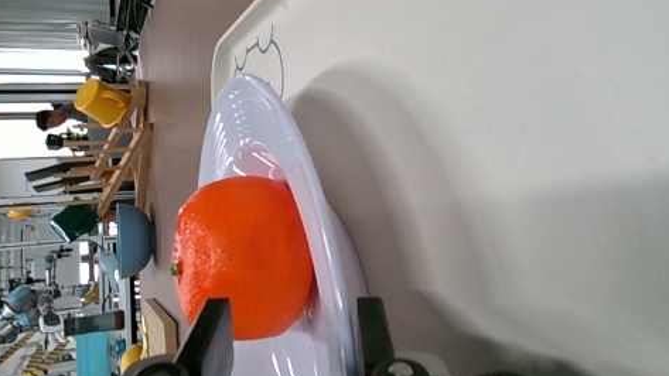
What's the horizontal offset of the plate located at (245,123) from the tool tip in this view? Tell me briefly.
1.1 inches to the left, more or less.
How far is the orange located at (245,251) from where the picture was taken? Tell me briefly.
Approximately 8.5 inches.
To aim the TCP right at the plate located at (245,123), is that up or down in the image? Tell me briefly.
That's a move up.
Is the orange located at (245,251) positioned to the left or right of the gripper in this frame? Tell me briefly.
That's left.
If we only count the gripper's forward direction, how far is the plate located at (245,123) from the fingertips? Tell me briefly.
It's 3.8 inches.
